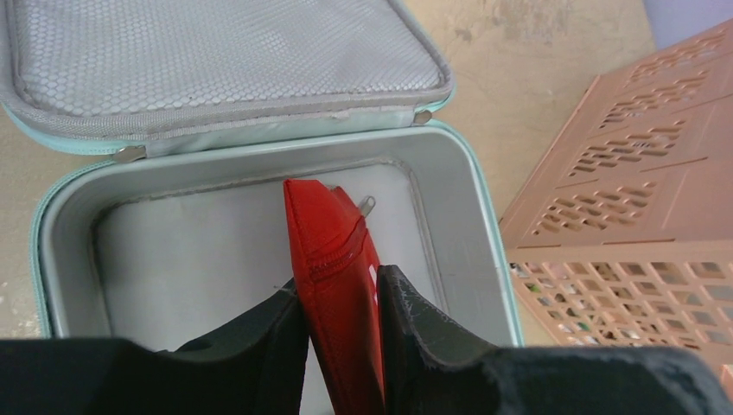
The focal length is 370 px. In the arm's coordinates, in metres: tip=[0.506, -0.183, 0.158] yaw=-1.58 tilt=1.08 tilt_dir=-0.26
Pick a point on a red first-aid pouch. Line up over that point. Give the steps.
Red first-aid pouch: at (332, 246)
Where the gripper would land: (352, 273)
Offset right in the picture: about -0.017 m
Offset up in the picture: about 0.008 m
Picture right, in the arm's axes = (cos(yaw), sin(yaw)) = (cos(-1.58), sin(-1.58)) = (-0.009, -1.000)
Picture up, in the arm's axes = (-sin(yaw), cos(yaw)) = (1.000, -0.009)
Move = offset right * picture right + offset up * picture up = -0.017 * (-0.009, -1.000) + 0.008 * (1.000, -0.009) = (0.008, 0.017) m
Target = tip + move = (0.506, -0.183) + (0.008, 0.017) = (0.514, -0.166) m
Distance to move = sqrt(0.008^2 + 0.017^2) = 0.019 m
Lined up already (within 0.02 m)? 0.019 < 0.02, so yes
